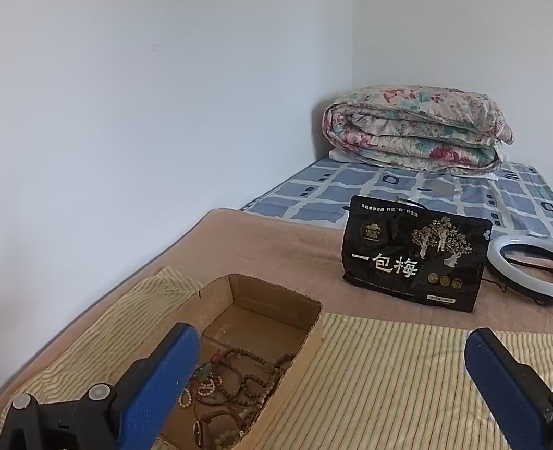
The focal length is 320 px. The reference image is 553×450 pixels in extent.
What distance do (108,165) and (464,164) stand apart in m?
1.14

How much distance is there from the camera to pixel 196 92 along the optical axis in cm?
68.8

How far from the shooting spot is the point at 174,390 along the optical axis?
0.299ft

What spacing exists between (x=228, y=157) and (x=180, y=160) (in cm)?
17.8

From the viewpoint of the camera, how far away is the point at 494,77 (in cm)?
117.9

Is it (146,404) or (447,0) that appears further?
(447,0)

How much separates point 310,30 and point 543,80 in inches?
45.74

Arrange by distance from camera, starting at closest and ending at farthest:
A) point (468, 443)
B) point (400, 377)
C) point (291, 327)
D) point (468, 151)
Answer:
1. point (468, 443)
2. point (400, 377)
3. point (291, 327)
4. point (468, 151)

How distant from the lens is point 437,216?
43.9cm

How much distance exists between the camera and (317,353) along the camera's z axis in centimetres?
40.4

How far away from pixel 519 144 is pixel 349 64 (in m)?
0.98

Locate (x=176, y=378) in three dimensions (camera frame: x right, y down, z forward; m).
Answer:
(-0.034, 0.049, 0.094)

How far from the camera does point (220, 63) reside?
0.73 m

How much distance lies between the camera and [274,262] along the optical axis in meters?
0.62

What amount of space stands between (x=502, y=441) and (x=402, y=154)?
1.08m

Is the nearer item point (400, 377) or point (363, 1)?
point (400, 377)

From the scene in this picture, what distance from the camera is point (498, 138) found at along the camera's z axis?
0.94 meters

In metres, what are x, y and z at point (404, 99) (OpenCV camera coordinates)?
(0.457, -0.470, 1.055)

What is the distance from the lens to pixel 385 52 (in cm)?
140.8

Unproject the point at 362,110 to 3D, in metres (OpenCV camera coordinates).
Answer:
(0.316, -0.437, 1.137)

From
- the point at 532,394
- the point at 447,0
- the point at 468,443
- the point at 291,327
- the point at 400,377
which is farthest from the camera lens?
the point at 447,0

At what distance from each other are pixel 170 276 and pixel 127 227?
0.13m

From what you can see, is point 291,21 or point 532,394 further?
point 291,21
